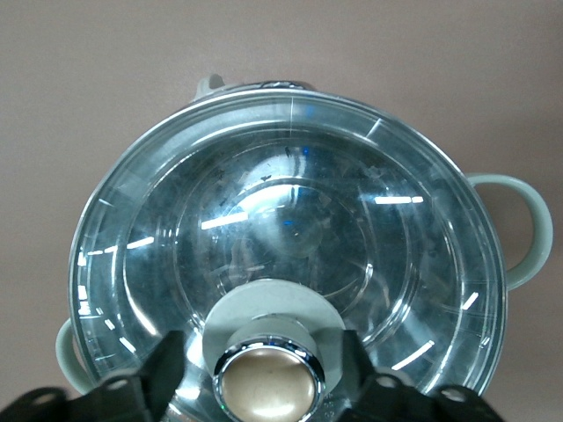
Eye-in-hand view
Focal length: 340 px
Question: Someone named the side of the loop handle near x=542, y=230 that the lid near x=290, y=202 is on and got it wrong. Which side did they name, left or right?
Answer: Right

Question: Moving sideways, through which edge could the loop handle near x=542, y=230 leave the frame after the shorter trip: left or right?
Answer: Right

